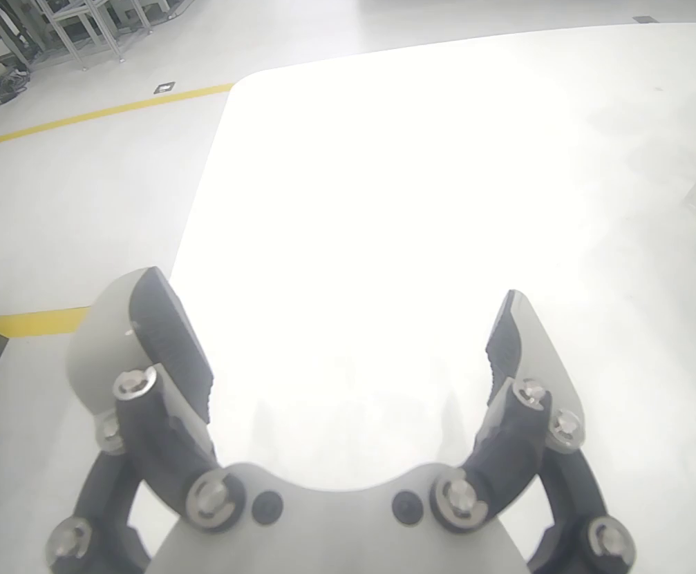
When you look at this photo, can you tell me which of the two, the point at <298, 408> or the point at <186, 142>, is positioned farther away from the camera that took it?
1. the point at <186, 142>
2. the point at <298, 408>
1. the point at <186, 142>
dist the point at <298, 408> to the point at <1, 136>?
1. 323 cm
2. 221 cm
3. 152 cm
1. 323 cm
Can you tell how far the point at <390, 154> is from the camera?
1. 17 cm
2. 33 cm
3. 9 cm
4. 65 cm
2. 33 cm
I'd like to know the distance between the point at <279, 173> and the point at <432, 1>.
1. 149 cm
2. 79 cm
3. 526 cm
4. 280 cm
4. 280 cm
Please tell me the depth of the point at <1, 136> as seen from the camera.
1. 956 cm
2. 445 cm
3. 207 cm
4. 2057 cm
3. 207 cm
Distance of the point at <432, 1> from the lens?
1. 224 cm
2. 106 cm
3. 154 cm
1. 224 cm
Which of the point at <673, 468> or the point at <279, 173> is the shorter distance from the camera?
1. the point at <279, 173>
2. the point at <673, 468>
2. the point at <673, 468>
